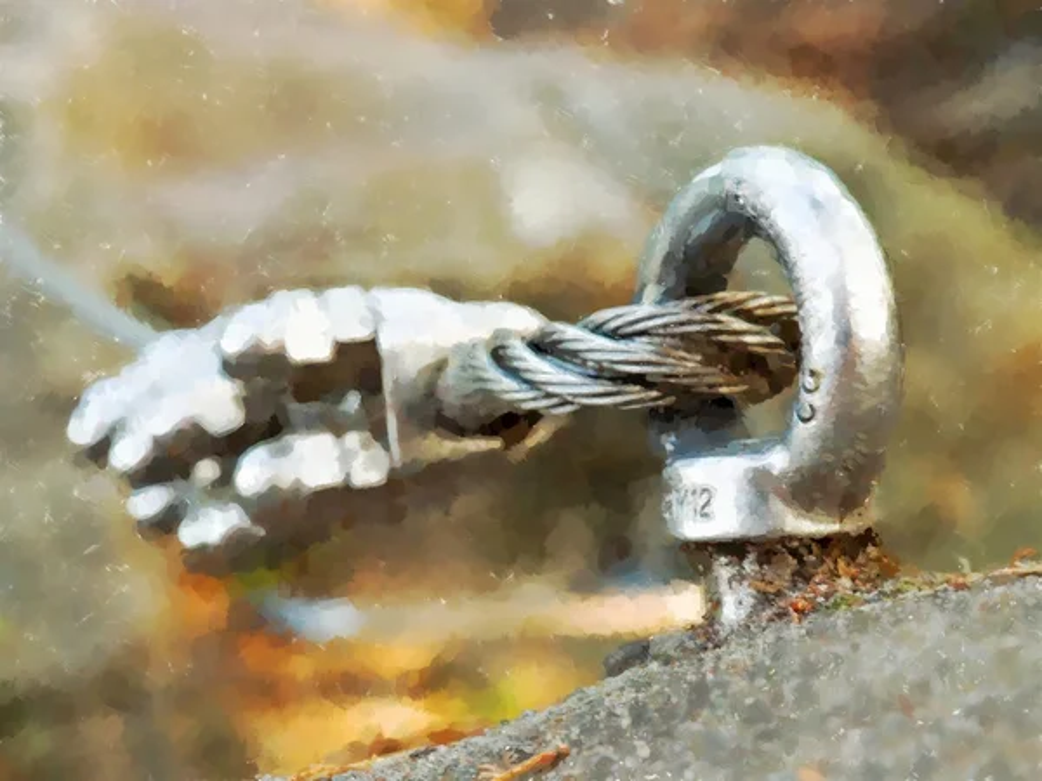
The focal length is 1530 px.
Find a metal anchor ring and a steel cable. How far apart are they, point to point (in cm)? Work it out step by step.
Metal anchor ring: pixel (830, 351), depth ≈ 20.2 cm
Steel cable: pixel (645, 354), depth ≈ 21.8 cm
Offset across the image ≈ 2.3 cm
Depth offset = 21.8 - 20.2 = 1.6 cm
Straight-line distance = sqrt(offset across the image^2 + depth offset^2) = sqrt(2.3^2 + 1.6^2) = 2.8 cm
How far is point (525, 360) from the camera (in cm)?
22.8
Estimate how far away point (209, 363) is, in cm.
24.0
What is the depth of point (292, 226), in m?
0.280
